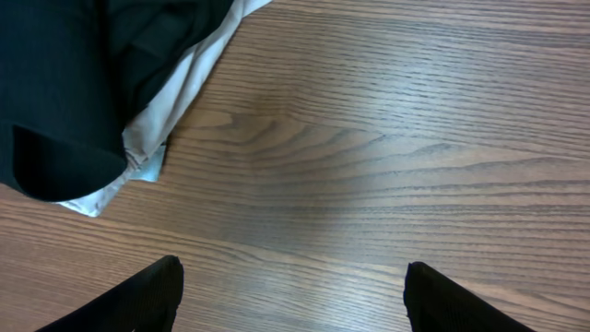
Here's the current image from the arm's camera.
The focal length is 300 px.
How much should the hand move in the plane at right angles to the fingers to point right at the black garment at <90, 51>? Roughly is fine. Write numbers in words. Left: ninety-eight millimetres; up: fifty-nine millimetres
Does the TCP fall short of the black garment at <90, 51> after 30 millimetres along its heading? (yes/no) Yes
